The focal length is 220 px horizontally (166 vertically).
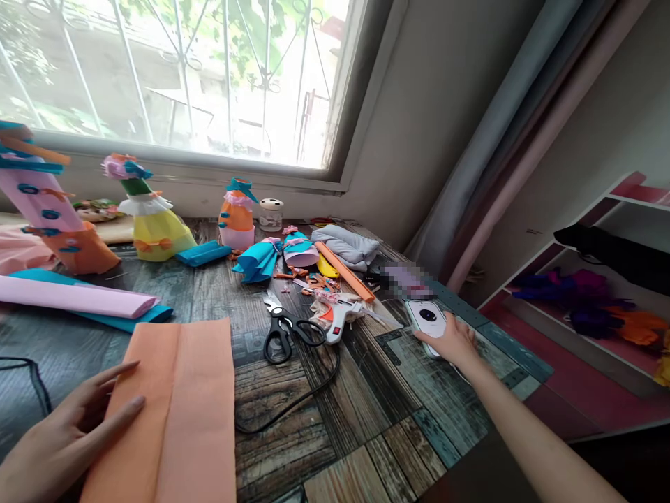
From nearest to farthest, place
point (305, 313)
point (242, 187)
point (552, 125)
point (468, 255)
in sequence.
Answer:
1. point (305, 313)
2. point (242, 187)
3. point (552, 125)
4. point (468, 255)

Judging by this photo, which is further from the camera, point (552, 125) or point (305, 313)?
point (552, 125)

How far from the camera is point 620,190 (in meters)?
0.584

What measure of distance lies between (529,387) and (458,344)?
6.62 inches

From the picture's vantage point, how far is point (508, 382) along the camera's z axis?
35.4cm

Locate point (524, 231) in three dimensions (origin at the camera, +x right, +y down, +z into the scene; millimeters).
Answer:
(936, -132, 997)

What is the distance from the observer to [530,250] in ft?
3.241

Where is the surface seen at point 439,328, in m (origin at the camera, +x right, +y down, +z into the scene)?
(0.210, 0.203, 0.421)

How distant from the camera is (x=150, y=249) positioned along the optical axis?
0.470 metres

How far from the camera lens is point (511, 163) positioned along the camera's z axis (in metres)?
0.694

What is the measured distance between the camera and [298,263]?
1.811ft

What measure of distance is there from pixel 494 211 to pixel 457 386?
2.522ft

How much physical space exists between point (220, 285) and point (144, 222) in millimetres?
212

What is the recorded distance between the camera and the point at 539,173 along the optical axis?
0.856 meters

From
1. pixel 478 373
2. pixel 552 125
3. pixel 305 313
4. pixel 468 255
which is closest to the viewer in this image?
pixel 478 373

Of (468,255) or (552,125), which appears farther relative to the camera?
(468,255)

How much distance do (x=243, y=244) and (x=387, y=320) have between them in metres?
0.419

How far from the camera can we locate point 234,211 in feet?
1.740

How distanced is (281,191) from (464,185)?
665 millimetres

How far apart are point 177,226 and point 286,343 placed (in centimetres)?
39.2

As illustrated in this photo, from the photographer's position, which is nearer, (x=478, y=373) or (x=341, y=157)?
(x=478, y=373)

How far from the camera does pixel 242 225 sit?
0.548 meters

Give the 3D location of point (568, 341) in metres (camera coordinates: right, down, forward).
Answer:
(1.020, 0.525, 0.877)
